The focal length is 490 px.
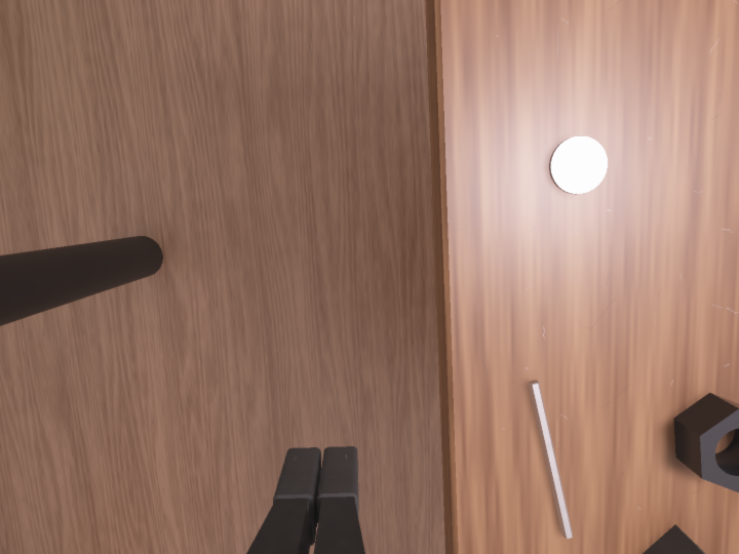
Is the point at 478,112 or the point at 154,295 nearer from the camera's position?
the point at 478,112

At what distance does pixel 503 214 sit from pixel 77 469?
1.27 meters

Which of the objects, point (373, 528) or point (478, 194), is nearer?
point (478, 194)

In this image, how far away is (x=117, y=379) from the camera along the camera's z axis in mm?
1100

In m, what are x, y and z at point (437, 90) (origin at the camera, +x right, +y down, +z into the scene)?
(0.027, -0.073, 0.192)

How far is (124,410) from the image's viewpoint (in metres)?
1.11

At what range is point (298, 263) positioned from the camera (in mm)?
1066

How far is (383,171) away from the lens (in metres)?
1.04

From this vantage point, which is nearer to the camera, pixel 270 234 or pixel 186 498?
pixel 270 234

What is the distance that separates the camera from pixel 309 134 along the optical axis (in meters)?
1.03

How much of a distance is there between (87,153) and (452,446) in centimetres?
108.1

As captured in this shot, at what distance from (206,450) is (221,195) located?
58.5 cm

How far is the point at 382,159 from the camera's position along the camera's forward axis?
1.03 meters

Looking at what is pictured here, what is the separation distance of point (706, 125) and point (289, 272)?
929 millimetres

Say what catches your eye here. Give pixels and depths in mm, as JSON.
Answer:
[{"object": "nut", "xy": [703, 439], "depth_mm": 194}, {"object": "coin", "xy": [578, 164], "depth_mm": 193}]

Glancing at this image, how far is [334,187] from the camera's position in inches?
41.05

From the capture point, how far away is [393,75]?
1010mm

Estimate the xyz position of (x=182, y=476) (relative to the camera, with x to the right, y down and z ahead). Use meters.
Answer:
(-0.436, 0.464, 1.137)
